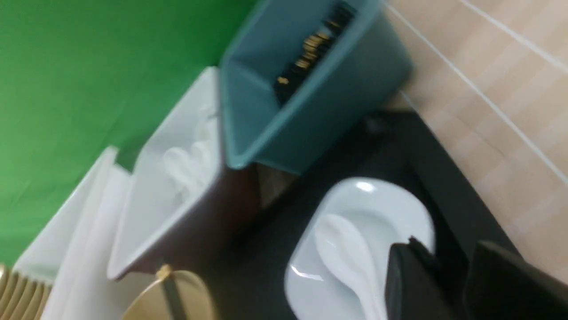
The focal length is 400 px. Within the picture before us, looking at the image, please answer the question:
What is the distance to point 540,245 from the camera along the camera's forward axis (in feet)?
0.871

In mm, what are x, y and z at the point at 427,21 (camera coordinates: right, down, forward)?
(168, -183, 505)

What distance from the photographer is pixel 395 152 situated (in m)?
0.402

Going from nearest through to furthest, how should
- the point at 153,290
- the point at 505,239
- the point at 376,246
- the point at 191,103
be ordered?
the point at 505,239 < the point at 376,246 < the point at 153,290 < the point at 191,103

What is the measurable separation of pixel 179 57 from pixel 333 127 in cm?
34.9

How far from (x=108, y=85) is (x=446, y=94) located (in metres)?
0.516

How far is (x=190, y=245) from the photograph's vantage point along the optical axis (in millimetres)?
510

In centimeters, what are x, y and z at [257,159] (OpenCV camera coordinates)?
(-3.4, -0.8, 40.0)

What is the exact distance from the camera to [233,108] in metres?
0.493

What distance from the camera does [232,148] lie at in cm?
42.9

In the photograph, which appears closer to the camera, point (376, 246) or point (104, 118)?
point (376, 246)

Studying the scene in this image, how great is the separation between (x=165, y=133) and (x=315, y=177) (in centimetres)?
35.1

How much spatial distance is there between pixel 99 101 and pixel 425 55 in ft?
1.683

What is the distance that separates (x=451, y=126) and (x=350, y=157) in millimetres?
108

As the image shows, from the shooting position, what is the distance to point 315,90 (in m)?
0.357

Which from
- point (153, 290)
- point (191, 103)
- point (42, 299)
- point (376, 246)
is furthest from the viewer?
point (191, 103)

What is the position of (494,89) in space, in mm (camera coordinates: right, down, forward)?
(182, -71, 365)

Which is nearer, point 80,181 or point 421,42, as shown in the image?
point 421,42

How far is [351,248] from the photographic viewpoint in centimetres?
35.4

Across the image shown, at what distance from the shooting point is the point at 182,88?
672 millimetres

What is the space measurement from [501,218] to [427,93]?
0.176 m

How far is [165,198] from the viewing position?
651mm

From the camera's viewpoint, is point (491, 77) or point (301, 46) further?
point (301, 46)
